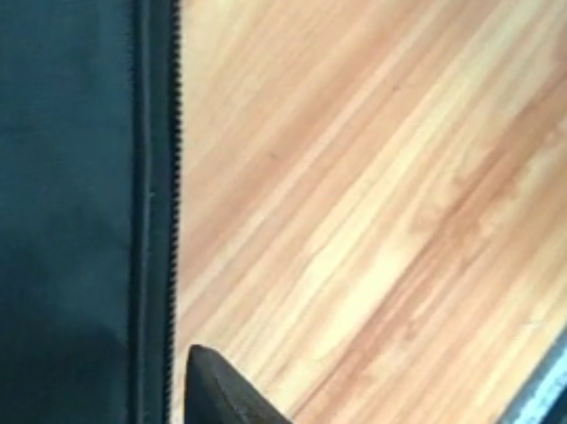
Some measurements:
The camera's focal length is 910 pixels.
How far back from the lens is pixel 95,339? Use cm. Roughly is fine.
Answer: around 19 centimeters
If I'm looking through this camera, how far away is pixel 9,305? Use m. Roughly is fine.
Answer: around 0.18 meters
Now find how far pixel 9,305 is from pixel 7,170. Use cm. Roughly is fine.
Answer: around 3 centimeters
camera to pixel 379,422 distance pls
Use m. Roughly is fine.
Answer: around 0.26 meters
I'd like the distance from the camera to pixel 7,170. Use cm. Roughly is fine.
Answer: around 17 centimeters
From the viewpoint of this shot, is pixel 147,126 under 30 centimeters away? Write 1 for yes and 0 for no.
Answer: 1
